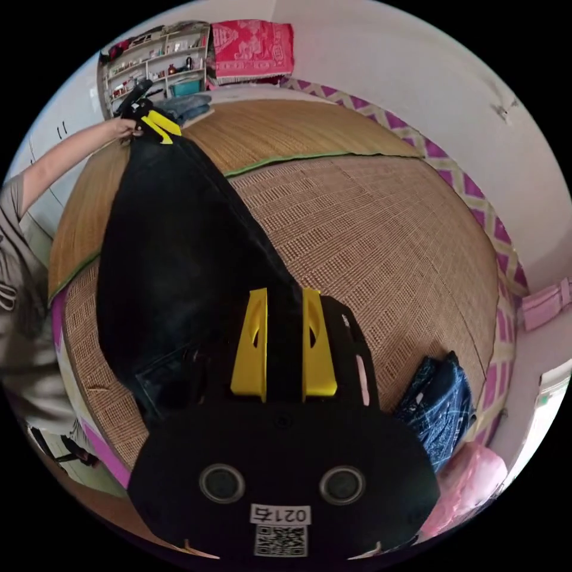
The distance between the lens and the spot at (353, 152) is 45.0 cm.
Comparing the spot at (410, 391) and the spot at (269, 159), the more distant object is the spot at (269, 159).
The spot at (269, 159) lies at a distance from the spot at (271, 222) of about 21.4 cm.
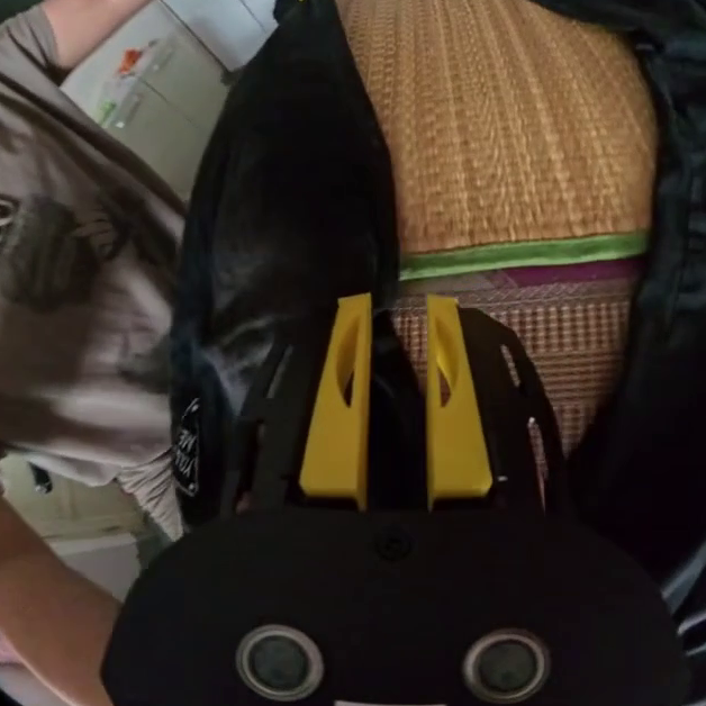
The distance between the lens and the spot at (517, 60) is 21.1 cm.
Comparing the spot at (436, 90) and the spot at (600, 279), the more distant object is the spot at (436, 90).
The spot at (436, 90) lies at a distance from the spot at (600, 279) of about 25.6 cm.
